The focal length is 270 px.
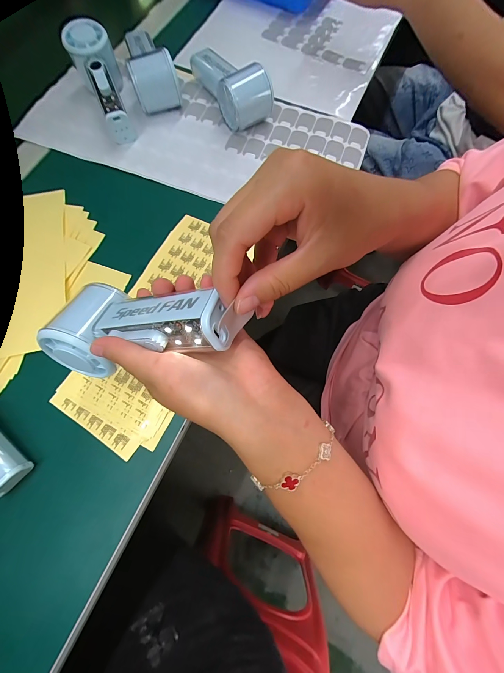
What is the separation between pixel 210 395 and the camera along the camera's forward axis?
14.9 cm

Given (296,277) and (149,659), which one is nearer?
(296,277)

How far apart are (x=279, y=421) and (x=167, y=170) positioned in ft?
1.21

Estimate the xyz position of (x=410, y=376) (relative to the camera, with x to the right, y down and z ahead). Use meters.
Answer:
(0.112, 0.028, 0.191)

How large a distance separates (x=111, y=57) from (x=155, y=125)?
105 millimetres

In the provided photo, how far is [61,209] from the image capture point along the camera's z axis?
1.139 feet

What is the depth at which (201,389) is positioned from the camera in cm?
15.0

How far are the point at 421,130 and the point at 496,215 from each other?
661 mm

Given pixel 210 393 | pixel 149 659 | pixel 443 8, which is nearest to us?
pixel 210 393

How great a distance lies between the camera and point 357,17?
0.42 metres

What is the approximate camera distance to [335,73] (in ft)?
1.45

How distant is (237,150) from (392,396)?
0.37 metres

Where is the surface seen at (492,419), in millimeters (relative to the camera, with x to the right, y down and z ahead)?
(135, 46, 152)

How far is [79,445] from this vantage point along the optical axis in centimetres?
26.8

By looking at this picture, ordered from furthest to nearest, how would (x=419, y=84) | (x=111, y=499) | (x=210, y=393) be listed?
(x=419, y=84), (x=111, y=499), (x=210, y=393)

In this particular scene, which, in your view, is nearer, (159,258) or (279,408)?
(279,408)

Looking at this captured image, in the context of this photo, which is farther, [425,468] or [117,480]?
[117,480]

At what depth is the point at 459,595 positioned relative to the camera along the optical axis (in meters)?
0.17

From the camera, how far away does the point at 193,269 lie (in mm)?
318

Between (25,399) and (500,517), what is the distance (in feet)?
1.27

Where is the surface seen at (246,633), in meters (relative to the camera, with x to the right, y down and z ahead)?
(-0.008, 0.409, 0.374)

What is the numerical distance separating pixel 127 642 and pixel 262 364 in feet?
1.46

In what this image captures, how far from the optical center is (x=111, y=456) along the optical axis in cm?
26.5
